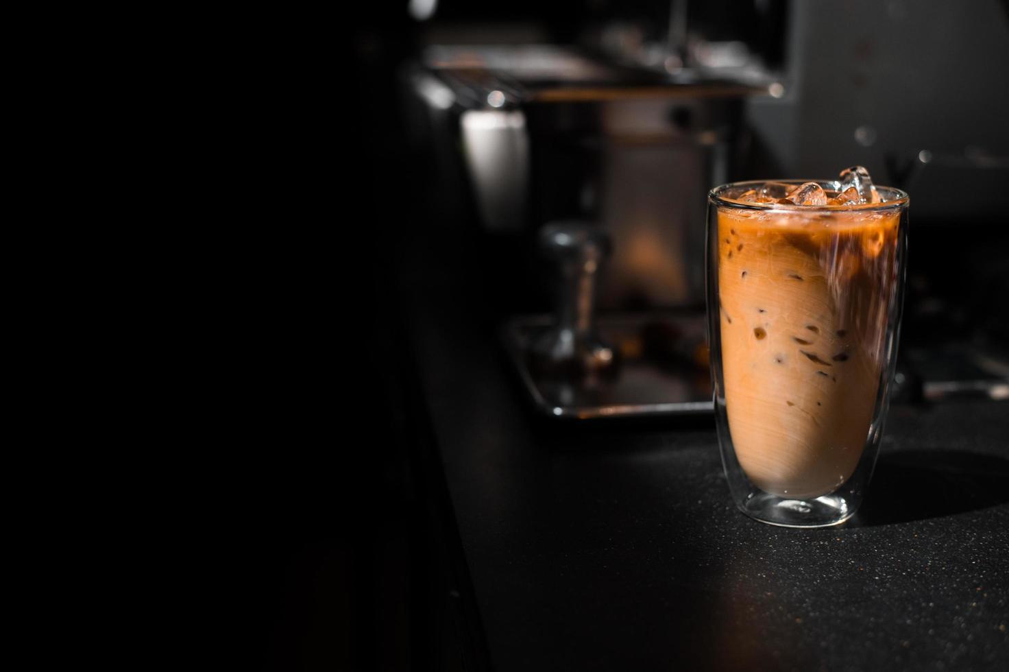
[INFO] the tall glass of iced coffee at column 804, row 339 breadth: 7.9 centimeters
[INFO] the glass rim longest visible dimension: 8.7 centimeters
[INFO] distance camera to the metal drip tray: 85.4 centimeters
[INFO] the tall glass of iced coffee at column 804, row 339 long side: 14.6 centimeters
[INFO] the glass base end-to-end length: 5.0 centimeters
